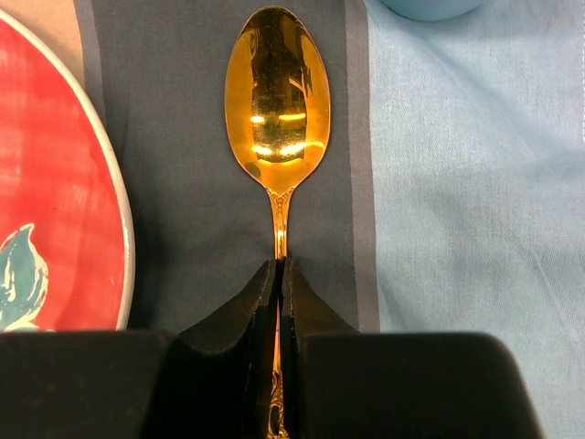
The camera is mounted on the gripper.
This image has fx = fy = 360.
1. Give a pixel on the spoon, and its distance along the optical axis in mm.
276,91, 138mm
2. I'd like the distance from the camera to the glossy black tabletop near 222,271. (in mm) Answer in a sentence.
This image doesn't seem to have a glossy black tabletop in it.
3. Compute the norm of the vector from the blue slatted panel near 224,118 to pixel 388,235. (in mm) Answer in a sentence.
I can't spot any blue slatted panel.
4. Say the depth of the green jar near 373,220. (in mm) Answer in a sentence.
I can't spot any green jar.
